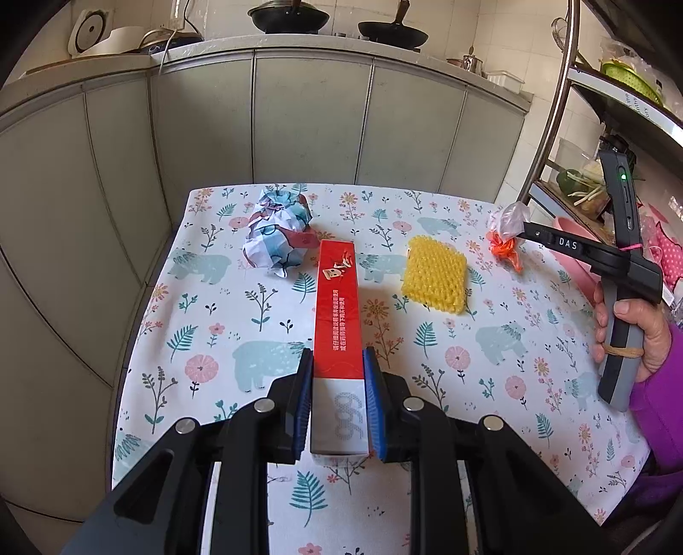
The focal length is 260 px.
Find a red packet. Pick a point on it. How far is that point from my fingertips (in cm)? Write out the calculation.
Where the fingertips would meet: pixel (340, 359), depth: about 13.1 cm
Red packet: pixel (337, 413), depth: about 9.9 cm
Forward = object depth - fingertip depth = 9.9 - 13.1 = -3.2 cm
Right of the fingertips: about -0.1 cm
Down from the fingertips: about 1.5 cm
Straight-line distance = sqrt(forward^2 + right^2 + down^2) = sqrt((-3.2)^2 + (-0.1)^2 + 1.5^2) = 3.5 cm
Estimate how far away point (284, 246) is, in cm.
19.5
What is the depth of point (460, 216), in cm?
33.4
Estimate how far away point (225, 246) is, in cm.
23.5
